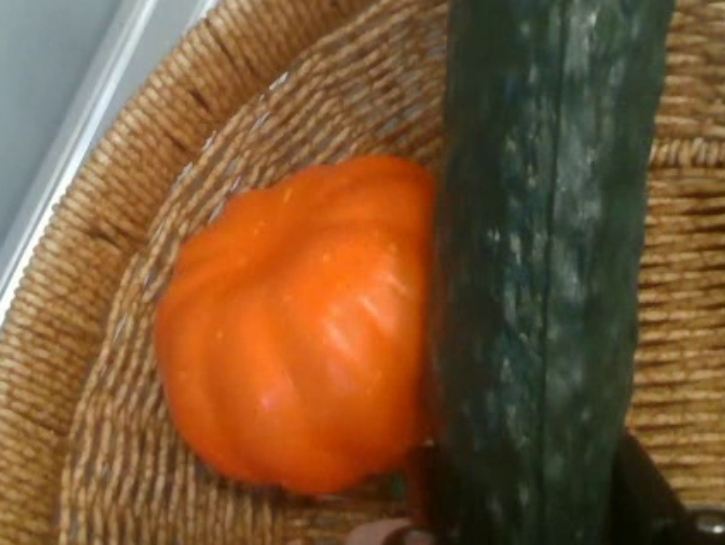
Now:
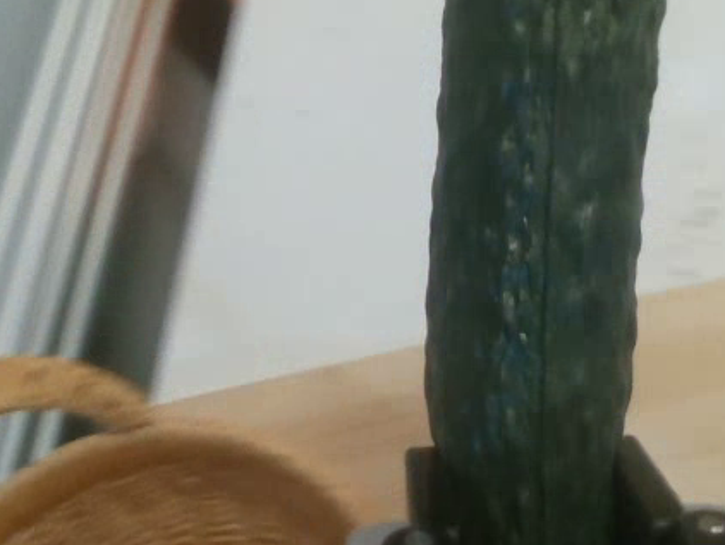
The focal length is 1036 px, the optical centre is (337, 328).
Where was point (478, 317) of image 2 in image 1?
moved
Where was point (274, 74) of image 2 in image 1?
out of view
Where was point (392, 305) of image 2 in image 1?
out of view
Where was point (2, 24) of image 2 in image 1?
out of view
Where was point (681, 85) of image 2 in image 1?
out of view
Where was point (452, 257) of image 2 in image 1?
moved
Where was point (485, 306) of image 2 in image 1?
moved
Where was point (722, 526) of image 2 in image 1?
on the gripper
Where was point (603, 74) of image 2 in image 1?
moved
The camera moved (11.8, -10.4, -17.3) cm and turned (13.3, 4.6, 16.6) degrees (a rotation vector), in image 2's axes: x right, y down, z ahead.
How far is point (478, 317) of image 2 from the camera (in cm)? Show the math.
Match in image 1: it moved, so can't triangulate
Estimated depth ≈ 15.9 cm
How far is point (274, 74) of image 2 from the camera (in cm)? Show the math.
Match in image 1: out of view, so can't triangulate
Estimated depth ≈ 52.9 cm
